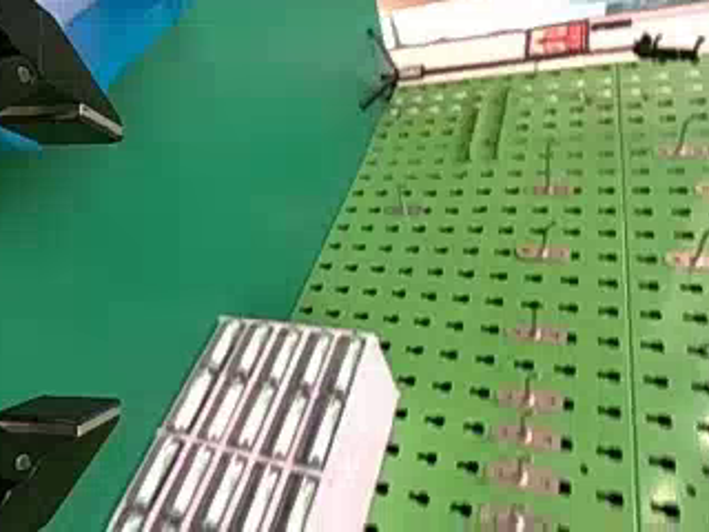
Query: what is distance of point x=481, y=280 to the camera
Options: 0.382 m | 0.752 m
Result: 0.752 m
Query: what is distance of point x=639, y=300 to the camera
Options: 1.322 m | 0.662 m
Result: 0.662 m
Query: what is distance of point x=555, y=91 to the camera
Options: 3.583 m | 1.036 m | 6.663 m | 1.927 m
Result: 1.036 m
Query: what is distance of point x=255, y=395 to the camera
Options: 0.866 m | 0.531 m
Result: 0.531 m
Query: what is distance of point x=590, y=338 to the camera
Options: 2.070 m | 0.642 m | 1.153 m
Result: 0.642 m
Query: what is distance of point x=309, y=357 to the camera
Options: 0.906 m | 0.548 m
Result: 0.548 m
